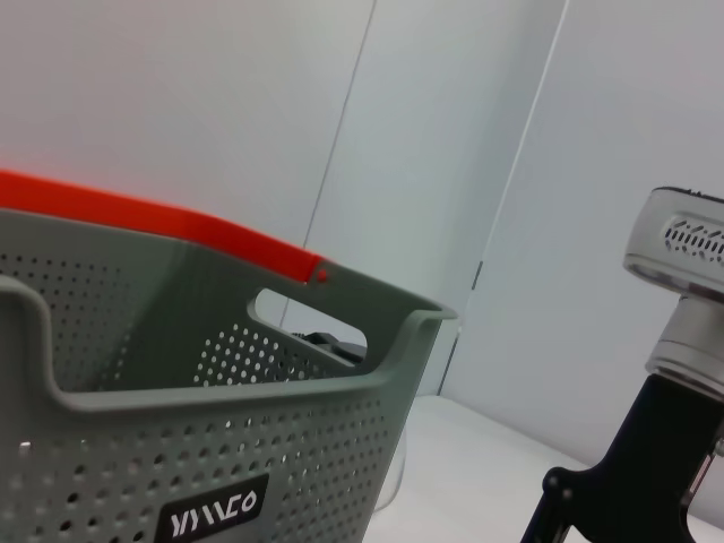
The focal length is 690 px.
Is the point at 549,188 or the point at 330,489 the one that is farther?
the point at 549,188

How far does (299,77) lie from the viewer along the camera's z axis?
60.8 centimetres

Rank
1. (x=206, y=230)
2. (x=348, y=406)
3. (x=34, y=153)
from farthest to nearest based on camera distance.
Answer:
(x=206, y=230), (x=34, y=153), (x=348, y=406)

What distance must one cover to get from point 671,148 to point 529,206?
0.627ft

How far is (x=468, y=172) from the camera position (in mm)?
897

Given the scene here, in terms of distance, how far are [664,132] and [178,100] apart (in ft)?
2.126

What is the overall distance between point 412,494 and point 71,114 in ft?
1.398

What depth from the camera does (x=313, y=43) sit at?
0.609m

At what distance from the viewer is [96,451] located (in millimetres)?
228

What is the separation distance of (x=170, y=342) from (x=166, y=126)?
0.544ft

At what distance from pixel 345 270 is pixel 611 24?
26.17 inches

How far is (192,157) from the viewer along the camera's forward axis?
0.546 meters

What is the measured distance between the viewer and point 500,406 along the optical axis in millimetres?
978

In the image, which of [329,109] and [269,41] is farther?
[329,109]

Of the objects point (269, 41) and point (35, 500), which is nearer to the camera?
point (35, 500)

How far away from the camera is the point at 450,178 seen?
865 millimetres

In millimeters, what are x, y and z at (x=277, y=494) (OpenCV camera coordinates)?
(-35, 100, 316)

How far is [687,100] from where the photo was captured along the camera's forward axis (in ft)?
2.886

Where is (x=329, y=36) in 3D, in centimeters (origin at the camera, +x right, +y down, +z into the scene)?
(-2.3, -21.5, 62.2)

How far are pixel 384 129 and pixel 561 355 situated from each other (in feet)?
1.379

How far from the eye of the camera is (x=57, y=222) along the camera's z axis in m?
0.464

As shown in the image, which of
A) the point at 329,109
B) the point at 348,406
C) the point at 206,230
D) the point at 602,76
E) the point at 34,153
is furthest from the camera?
the point at 602,76

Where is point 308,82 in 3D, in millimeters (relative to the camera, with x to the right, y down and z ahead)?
(-42, -174, 619)
